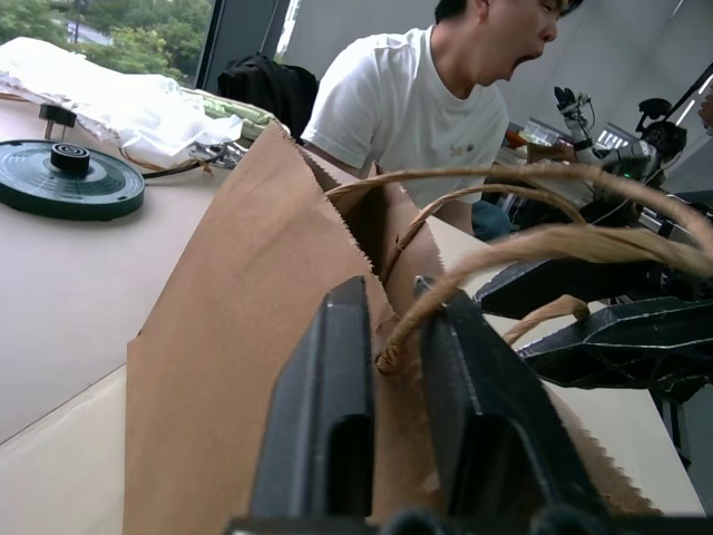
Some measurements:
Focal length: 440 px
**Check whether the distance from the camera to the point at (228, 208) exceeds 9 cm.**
Yes

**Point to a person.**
(412, 99)

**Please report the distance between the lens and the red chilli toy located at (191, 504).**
No red chilli toy in view

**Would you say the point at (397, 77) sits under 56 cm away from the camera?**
No

